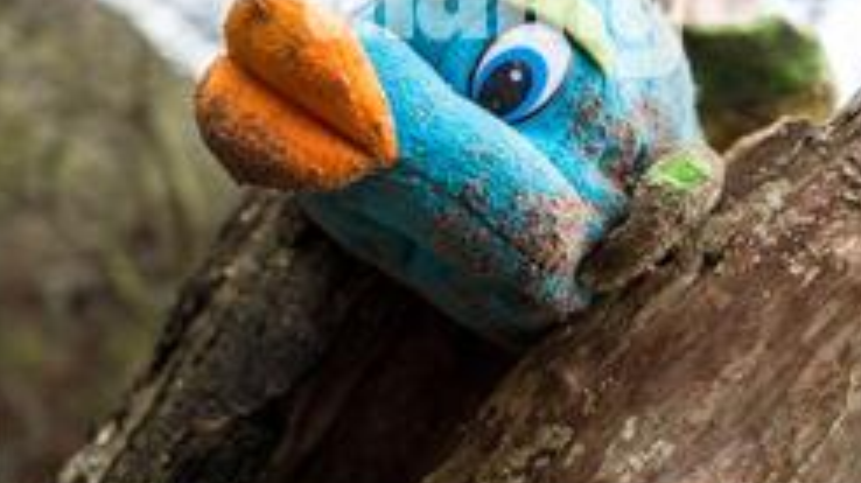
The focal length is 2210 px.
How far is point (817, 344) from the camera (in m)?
0.659
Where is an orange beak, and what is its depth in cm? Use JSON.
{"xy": [292, 96], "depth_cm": 64.7}
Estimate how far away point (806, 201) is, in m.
0.690
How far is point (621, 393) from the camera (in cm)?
66.8
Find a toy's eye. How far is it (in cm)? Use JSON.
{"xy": [523, 71], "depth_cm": 69.3}
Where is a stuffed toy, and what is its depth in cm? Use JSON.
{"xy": [470, 127], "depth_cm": 66.8}
